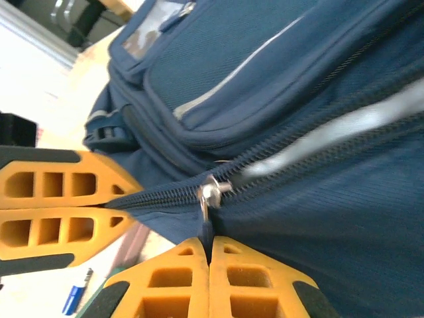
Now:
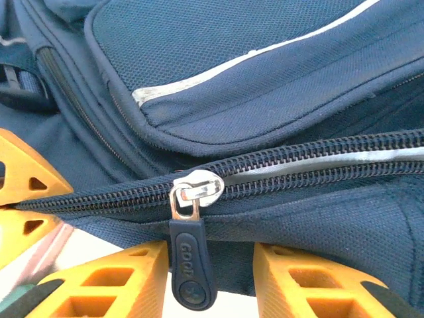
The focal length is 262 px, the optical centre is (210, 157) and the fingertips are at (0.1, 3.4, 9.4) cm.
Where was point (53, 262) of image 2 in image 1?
[139, 253]
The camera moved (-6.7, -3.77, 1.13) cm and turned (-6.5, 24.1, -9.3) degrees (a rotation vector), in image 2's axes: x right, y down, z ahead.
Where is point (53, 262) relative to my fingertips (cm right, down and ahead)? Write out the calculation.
In image 1: (139, 253)
Lens distortion: small
Without the rotation = (139, 253) rotated by (6.5, -24.1, 9.3) degrees = (-15, 214)
Shift in x = -15 - 53 = -68 px
Pixels from centre = -15 - 210 = -225 px
Depth = (focal length * move right - pixels from centre * move ahead) / shift = (262 * (-6.7) - (-225) * 1.13) / (-68) = (-1755.4 - (-254.25)) / (-68) = -1501.15 / (-68) = 22.1 cm
Right of the camera ≈ -13.4 cm
Down from the camera ≈ 9.0 cm
From the fingertips = (right, down, depth) - fingertips = (-13.4, 9.0, 22.1) - (0.1, 3.4, 9.4) = (-13.5, 5.6, 12.7) cm
If I closed now, would that point be between the fingertips? no
